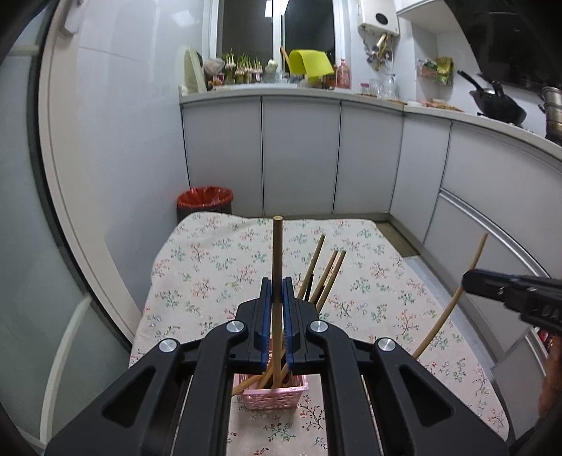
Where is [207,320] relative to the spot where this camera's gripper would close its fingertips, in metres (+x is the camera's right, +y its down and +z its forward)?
(-0.127, 0.127, 0.228)

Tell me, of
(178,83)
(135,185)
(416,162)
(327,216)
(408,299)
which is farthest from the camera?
(327,216)

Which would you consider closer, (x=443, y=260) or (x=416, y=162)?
(x=443, y=260)

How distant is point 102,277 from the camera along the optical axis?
25.4 cm

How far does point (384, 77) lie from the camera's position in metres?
1.22

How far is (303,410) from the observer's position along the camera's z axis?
221 millimetres

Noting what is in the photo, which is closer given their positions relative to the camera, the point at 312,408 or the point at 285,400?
the point at 285,400

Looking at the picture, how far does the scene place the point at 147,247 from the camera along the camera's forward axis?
2.071ft

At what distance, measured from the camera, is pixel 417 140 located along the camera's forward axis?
2.925 ft

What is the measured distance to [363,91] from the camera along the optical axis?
4.279 feet

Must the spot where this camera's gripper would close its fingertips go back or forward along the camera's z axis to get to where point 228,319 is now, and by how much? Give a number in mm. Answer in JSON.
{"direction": "forward", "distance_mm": 235}

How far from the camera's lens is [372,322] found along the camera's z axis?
350 millimetres

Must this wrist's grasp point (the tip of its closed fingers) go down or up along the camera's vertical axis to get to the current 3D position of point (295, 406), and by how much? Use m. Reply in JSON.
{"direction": "down", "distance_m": 0.204}

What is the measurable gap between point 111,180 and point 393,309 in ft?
2.39

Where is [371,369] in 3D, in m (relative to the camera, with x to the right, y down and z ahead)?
(0.033, 0.049, 0.060)

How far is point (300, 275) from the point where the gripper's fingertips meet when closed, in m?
0.35

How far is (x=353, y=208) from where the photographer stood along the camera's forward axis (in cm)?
124.4

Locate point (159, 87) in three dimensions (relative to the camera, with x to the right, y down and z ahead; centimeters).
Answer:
(-45.8, -56.5, 61.1)

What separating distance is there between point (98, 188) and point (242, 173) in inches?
30.23

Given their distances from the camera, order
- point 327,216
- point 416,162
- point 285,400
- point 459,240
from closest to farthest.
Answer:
point 285,400
point 459,240
point 416,162
point 327,216

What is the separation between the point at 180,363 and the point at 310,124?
3.618 feet

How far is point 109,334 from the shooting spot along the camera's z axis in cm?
25.6

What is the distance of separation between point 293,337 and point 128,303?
38.9 cm

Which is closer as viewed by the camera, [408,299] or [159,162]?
[408,299]

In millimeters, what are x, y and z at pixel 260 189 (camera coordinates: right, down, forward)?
(-90, -226, 1133)

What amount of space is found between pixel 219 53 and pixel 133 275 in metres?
1.65

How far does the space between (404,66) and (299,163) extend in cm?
123.4
